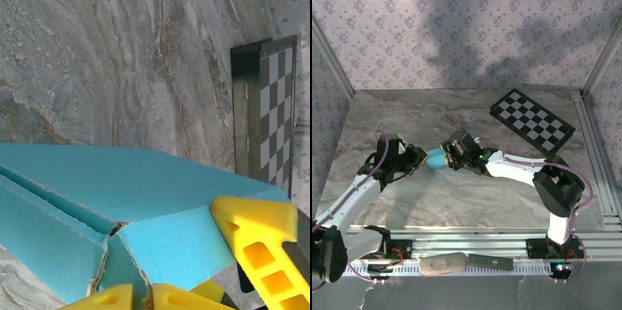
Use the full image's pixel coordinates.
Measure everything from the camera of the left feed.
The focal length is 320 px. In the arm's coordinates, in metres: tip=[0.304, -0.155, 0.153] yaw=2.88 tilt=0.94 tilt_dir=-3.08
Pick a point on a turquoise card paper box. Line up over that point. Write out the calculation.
Turquoise card paper box: pixel (76, 190)
Going straight down, the gripper lands at: (73, 272)
Offset right in the picture ≈ 0.014 m
Offset up in the picture ≈ 0.025 m
Picture right, in the arm's axes = (cos(yaw), sin(yaw)) = (cos(2.88), sin(2.88)) = (-0.966, 0.259)
Picture up, in the arm's axes = (-sin(yaw), cos(yaw)) = (-0.259, -0.966)
Move = offset right × picture right + offset up × picture up = 0.014 × (-0.966, 0.259) + 0.025 × (-0.259, -0.966) = (-0.020, -0.021) m
Goal = tip + move = (0.304, -0.155) + (-0.020, -0.021) = (0.284, -0.176) m
Length of the move = √((-0.020)² + (-0.021)²) = 0.029 m
Already lined up (within 0.02 m)? 0.029 ≥ 0.02, so no
